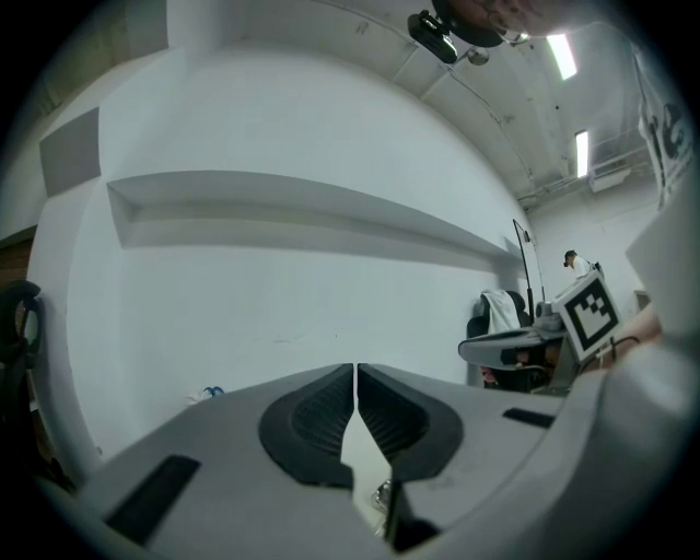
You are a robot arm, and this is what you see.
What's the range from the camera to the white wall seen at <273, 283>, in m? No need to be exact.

0.47 metres

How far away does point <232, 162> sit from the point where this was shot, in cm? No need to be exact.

32 centimetres

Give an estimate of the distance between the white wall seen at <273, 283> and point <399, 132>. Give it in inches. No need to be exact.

37 inches

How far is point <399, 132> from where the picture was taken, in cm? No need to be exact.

67 centimetres

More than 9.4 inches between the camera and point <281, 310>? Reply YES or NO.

YES

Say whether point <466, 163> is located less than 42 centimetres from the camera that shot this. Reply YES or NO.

NO

